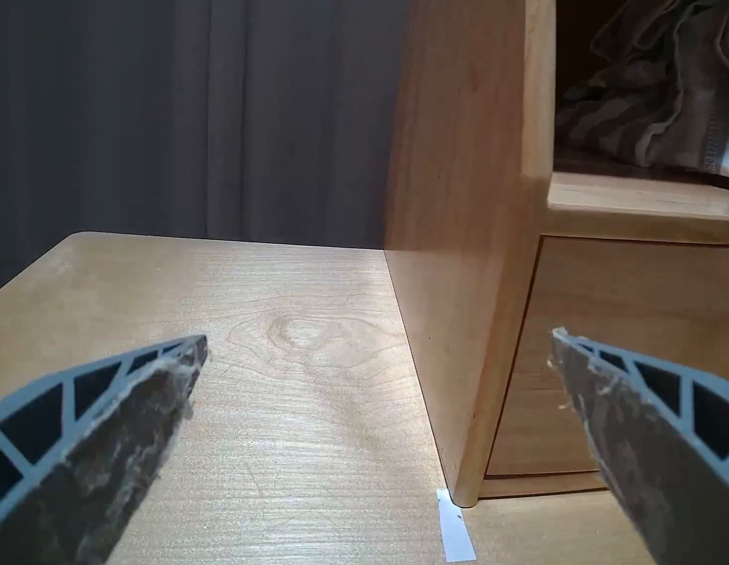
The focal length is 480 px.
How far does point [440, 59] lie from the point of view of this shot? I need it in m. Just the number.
0.314
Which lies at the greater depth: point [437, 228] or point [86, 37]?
point [86, 37]
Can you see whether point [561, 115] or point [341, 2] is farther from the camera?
point [341, 2]
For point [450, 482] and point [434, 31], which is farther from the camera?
point [434, 31]
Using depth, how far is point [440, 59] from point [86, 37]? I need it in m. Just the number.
0.901
